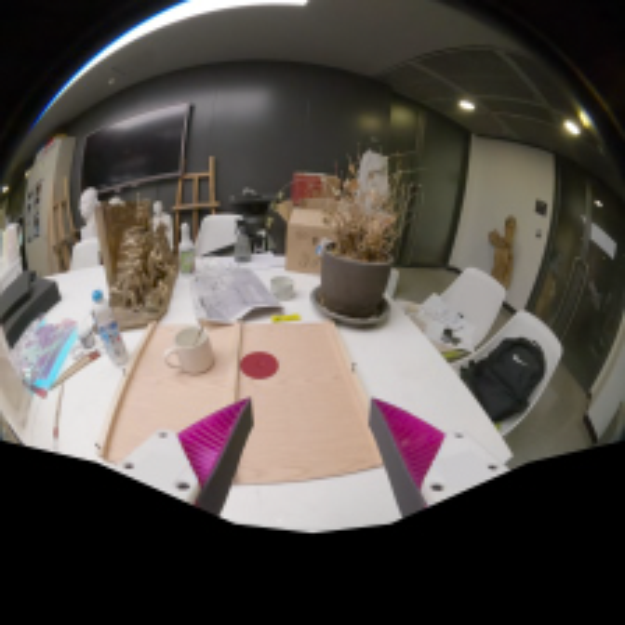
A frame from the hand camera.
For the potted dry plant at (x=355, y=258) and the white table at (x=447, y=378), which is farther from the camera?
the potted dry plant
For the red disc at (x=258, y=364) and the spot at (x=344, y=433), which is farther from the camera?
the red disc at (x=258, y=364)
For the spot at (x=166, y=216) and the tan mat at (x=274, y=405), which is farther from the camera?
the spot at (x=166, y=216)
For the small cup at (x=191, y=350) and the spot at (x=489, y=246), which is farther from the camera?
the spot at (x=489, y=246)
